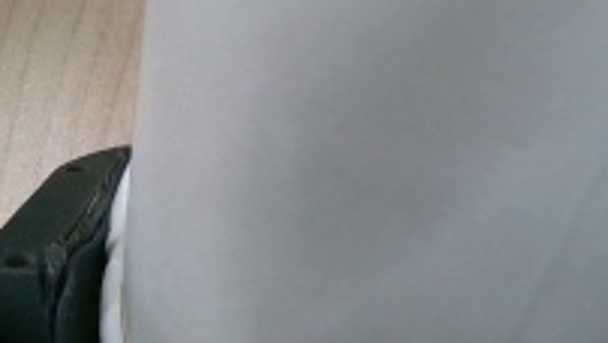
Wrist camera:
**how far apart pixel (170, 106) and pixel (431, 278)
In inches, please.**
1 in.

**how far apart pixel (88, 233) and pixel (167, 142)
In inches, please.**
1 in.

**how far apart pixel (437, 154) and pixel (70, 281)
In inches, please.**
2 in.

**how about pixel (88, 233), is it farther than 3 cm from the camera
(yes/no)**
Yes.

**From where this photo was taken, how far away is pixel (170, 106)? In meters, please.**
0.06 m.

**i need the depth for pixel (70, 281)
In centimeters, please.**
7 cm.

